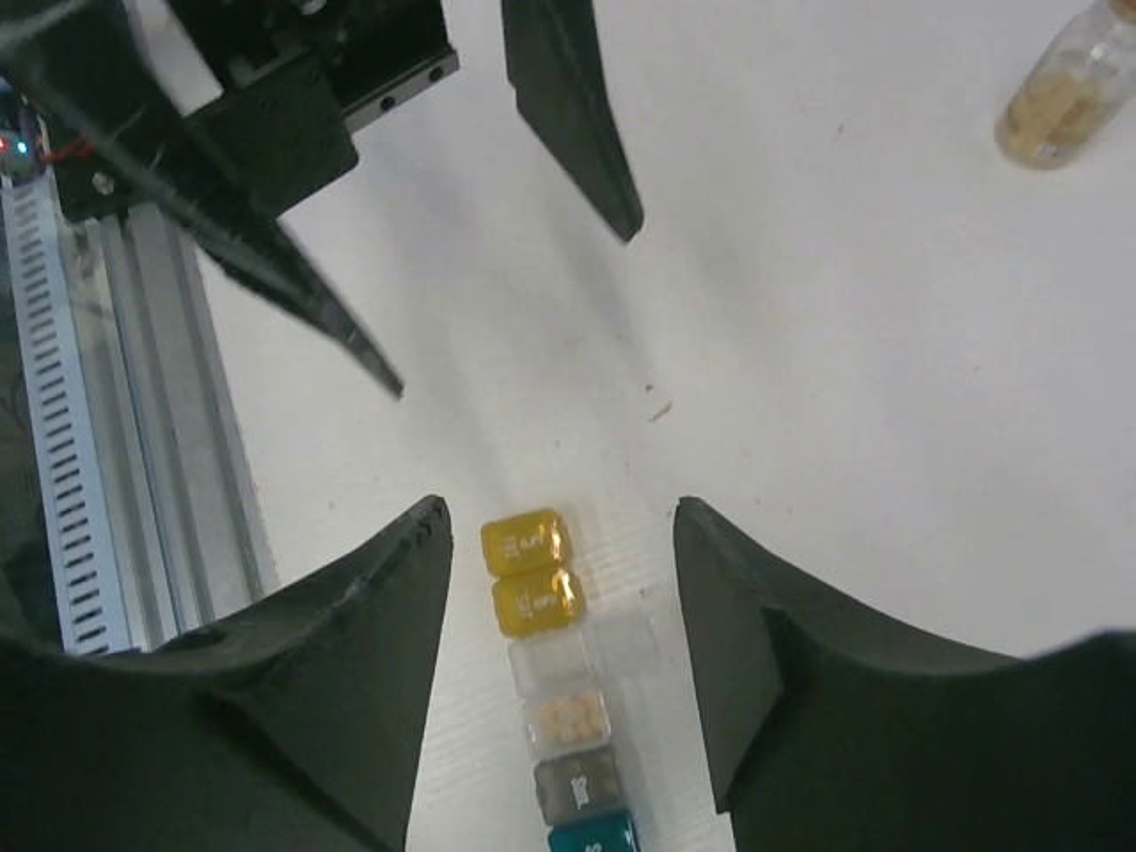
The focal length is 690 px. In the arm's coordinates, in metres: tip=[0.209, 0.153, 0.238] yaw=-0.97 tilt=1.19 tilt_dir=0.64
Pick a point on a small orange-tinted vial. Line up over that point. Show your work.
Small orange-tinted vial: pixel (535, 602)
Where the gripper would land: (612, 595)
Gap right in the image ~ -0.036 m
Gap up in the image ~ -0.005 m
Image right, in the arm's axes = (cos(yaw), sin(yaw)) = (cos(-0.97), sin(-0.97)) = (0.565, -0.825)
Image up, in the arm's axes = (-sin(yaw), cos(yaw)) = (0.825, 0.565)
Move = gap right * image right + gap up * image up = -0.036 * (0.565, -0.825) + (-0.005) * (0.825, 0.565) = (-0.024, 0.027) m
New position = tip + move = (0.209, 0.153) + (-0.024, 0.027) = (0.185, 0.180) m
Distance to move = sqrt((-0.024)**2 + 0.027**2) = 0.036 m
Already lined up (within 0.02 m)? 0.036 >= 0.02, so no
